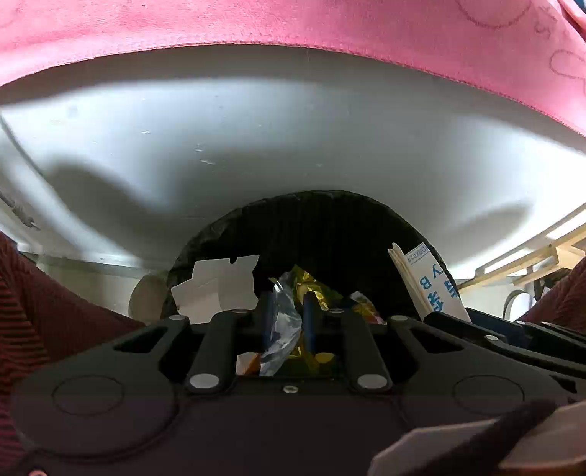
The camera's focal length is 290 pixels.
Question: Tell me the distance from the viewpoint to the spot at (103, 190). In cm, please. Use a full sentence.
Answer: The spot at (103, 190) lies at roughly 31.3 cm from the camera.

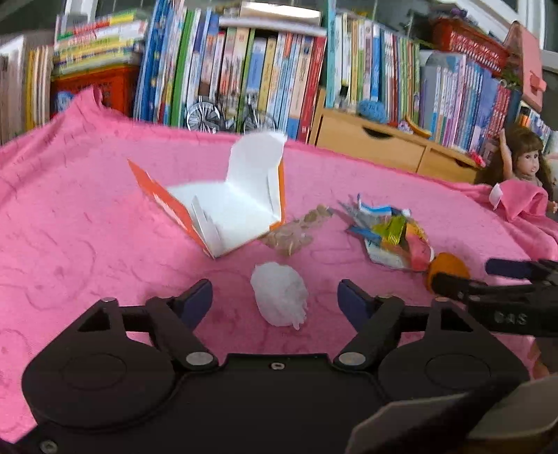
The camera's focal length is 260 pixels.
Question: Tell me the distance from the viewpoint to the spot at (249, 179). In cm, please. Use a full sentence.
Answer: The spot at (249, 179) lies at roughly 26.4 cm from the camera.

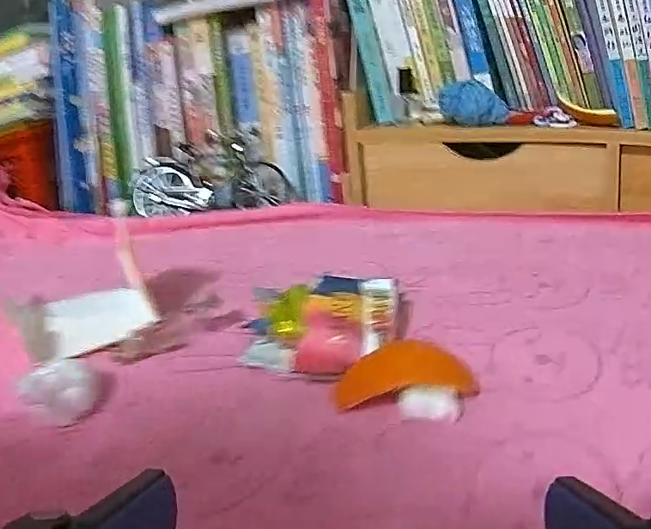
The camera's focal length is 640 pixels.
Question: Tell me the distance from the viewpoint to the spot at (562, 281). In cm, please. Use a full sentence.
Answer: The spot at (562, 281) lies at roughly 42.3 cm from the camera.

